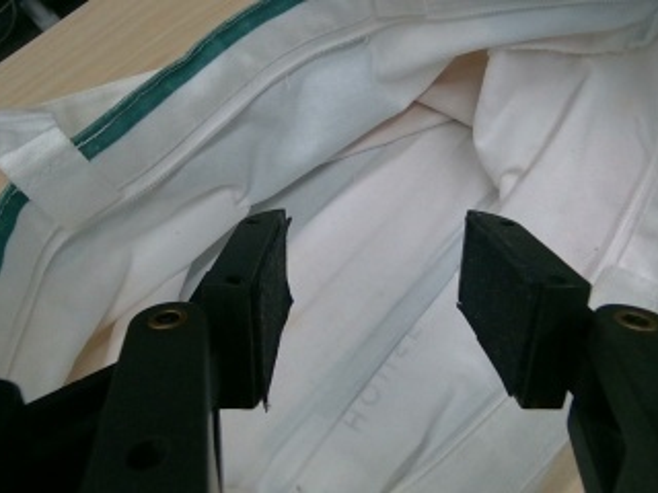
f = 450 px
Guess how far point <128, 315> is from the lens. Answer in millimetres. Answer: 212 mm
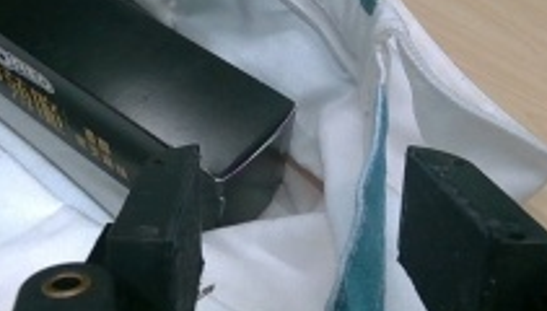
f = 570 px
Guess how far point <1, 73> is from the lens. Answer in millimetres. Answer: 251 mm
